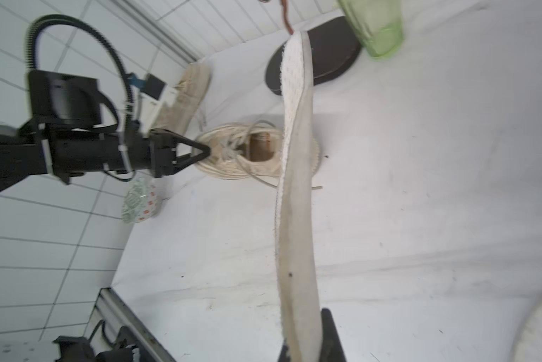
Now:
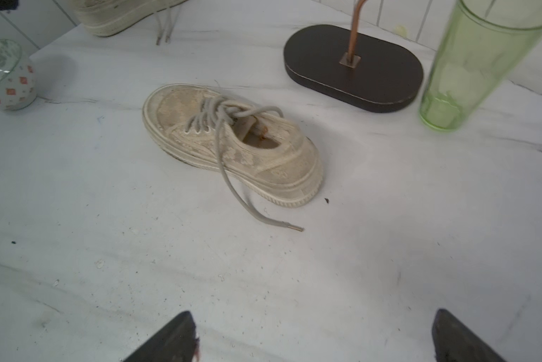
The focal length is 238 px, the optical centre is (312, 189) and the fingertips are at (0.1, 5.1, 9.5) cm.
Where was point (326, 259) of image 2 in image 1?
[341, 193]
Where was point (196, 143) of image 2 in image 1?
[232, 168]
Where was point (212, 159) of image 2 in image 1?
[246, 174]
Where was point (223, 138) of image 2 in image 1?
[243, 162]
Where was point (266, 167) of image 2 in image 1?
[274, 168]
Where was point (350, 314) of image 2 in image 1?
[367, 216]
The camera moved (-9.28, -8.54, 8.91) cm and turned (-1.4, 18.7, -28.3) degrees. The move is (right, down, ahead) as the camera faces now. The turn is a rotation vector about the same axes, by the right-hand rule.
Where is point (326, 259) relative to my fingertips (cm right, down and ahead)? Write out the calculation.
Same point in image 1: (341, 193)
Lens distortion: small
Corrected for the turn = (341, 193) rotated by (1.4, -18.7, 28.3) degrees = (262, 182)
Shift in y = 182 - 259 = -77 px
Pixels from centre = 182 - 189 = -7 px
Depth = (focal length * move down - pixels from centre * move ahead) / shift = (238 * (-8.54) - (-7) * 8.91) / (-77) = (-2032.52 - (-62.37)) / (-77) = -1970.15 / (-77) = 25.6 cm
Right of the camera: about 1.5 cm
Down from the camera: about 7.0 cm
Offset = (right, down, depth) - fingertips = (1.5, 7.0, 25.6) - (0.1, 5.1, 9.5) = (1.4, 1.9, 16.1) cm
Is that point where the fingertips would close? no
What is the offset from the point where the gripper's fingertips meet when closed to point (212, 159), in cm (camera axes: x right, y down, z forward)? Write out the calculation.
Same point in image 1: (246, 174)
Lens distortion: small
Corrected for the turn = (246, 174) rotated by (1.4, -18.7, 28.3) degrees = (174, 111)
Shift in y = 111 - 159 = -48 px
Pixels from centre = 111 - 189 = -78 px
Depth = (focal length * move down - pixels from centre * move ahead) / shift = (238 * (-8.54) - (-78) * 8.91) / (-48) = (-2032.52 - (-694.98)) / (-48) = -1337.54 / (-48) = 27.9 cm
Right of the camera: about -11.8 cm
Down from the camera: about -3.2 cm
Offset = (right, down, depth) - fingertips = (-11.8, -3.2, 27.9) - (0.1, 5.1, 9.5) = (-11.9, -8.3, 18.4) cm
Is that point where the fingertips would close? no
